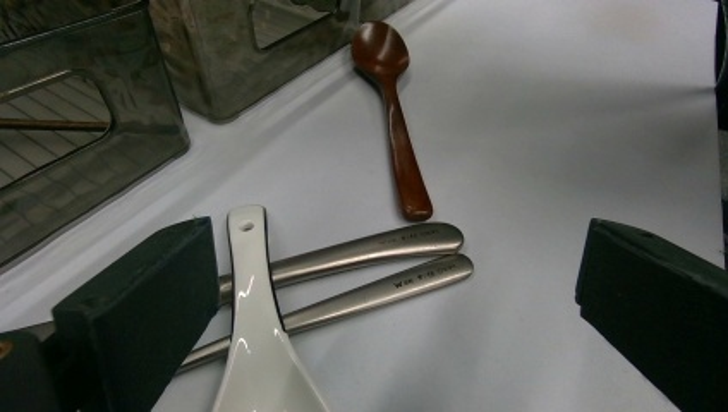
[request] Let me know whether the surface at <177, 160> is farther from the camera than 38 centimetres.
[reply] No.
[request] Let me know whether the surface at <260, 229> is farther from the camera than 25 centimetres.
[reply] No.
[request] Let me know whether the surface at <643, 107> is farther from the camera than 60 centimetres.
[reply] No.
